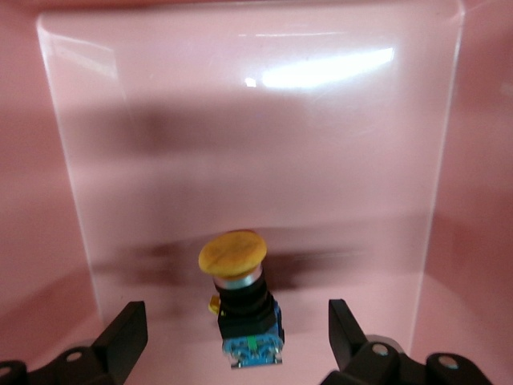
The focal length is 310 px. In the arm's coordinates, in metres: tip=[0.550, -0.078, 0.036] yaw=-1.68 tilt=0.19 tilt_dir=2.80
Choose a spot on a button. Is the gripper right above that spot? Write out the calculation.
Button: at (238, 301)
Where the gripper would land: (240, 291)
Error right in the image ~ -0.001 m
Error up in the image ~ -0.007 m
Image right, in the arm's axes = (cos(yaw), sin(yaw)) = (cos(-1.68), sin(-1.68)) = (-0.109, -0.994)
Image up, in the arm's axes = (-sin(yaw), cos(yaw)) = (0.994, -0.109)
Move = error right * image right + error up * image up = -0.001 * (-0.109, -0.994) + (-0.007) * (0.994, -0.109) = (-0.007, 0.002) m
Goal = tip + move = (0.550, -0.078) + (-0.007, 0.002) = (0.543, -0.076) m
Distance to move = sqrt((-0.007)**2 + 0.002**2) = 0.007 m
Lined up (within 0.02 m)? 0.007 < 0.02, so yes
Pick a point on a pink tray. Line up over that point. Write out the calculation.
Pink tray: at (240, 144)
Where the gripper would land: (240, 291)
Error right in the image ~ -0.001 m
Error up in the image ~ 0.078 m
Image right, in the arm's axes = (cos(yaw), sin(yaw)) = (cos(-1.68), sin(-1.68)) = (-0.109, -0.994)
Image up, in the arm's axes = (-sin(yaw), cos(yaw)) = (0.994, -0.109)
Move = error right * image right + error up * image up = -0.001 * (-0.109, -0.994) + 0.078 * (0.994, -0.109) = (0.078, -0.008) m
Goal = tip + move = (0.550, -0.078) + (0.078, -0.008) = (0.628, -0.086) m
Distance to move = sqrt(0.078**2 + (-0.008)**2) = 0.078 m
Already lined up (within 0.02 m)? 0.078 >= 0.02, so no
